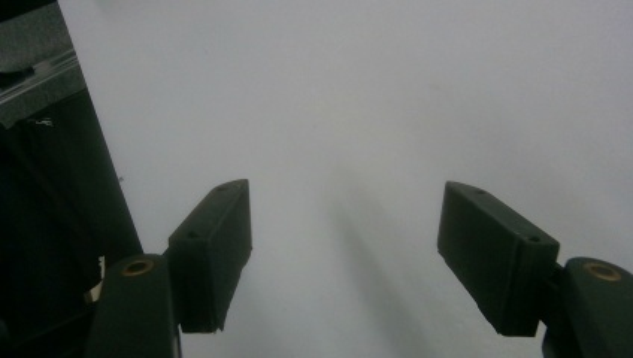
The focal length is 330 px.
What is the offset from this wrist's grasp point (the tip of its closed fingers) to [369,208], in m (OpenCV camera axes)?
(0.020, 0.009, 0.060)

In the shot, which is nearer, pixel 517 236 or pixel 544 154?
pixel 517 236

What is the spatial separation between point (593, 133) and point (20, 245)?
0.375 metres

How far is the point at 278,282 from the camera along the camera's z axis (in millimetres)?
164

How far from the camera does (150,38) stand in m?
0.241

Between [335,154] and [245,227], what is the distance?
0.329ft

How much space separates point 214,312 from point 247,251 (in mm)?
26

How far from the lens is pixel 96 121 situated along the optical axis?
21.7 cm

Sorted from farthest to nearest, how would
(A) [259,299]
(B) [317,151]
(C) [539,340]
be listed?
(B) [317,151], (A) [259,299], (C) [539,340]

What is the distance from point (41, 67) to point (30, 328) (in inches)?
51.53

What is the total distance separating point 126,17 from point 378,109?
0.701 feet

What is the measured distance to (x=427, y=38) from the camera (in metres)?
0.210

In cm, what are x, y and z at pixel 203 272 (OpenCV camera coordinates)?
(-2.4, 2.0, 6.9)

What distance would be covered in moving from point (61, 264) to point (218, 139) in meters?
0.157

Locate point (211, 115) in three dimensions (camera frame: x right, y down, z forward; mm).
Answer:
(-67, -40, 208)

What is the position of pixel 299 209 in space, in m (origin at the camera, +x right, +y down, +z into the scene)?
(-0.009, 0.017, 0.177)

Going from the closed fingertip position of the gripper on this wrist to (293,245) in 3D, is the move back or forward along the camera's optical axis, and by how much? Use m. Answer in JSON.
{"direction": "forward", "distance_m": 0.058}

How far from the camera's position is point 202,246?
0.068m

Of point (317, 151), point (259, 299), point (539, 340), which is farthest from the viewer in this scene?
point (317, 151)

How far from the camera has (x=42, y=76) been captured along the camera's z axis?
112.2cm

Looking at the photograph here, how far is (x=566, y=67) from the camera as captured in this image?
0.190 meters

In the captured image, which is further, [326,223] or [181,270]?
[326,223]

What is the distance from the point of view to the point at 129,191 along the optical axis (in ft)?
0.637

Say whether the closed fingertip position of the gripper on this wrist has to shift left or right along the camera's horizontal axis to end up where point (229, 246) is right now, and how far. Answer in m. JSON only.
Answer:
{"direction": "left", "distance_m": 0.030}

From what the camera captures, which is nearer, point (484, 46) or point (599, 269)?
point (599, 269)

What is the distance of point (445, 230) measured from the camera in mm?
99

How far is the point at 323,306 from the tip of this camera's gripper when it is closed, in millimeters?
71
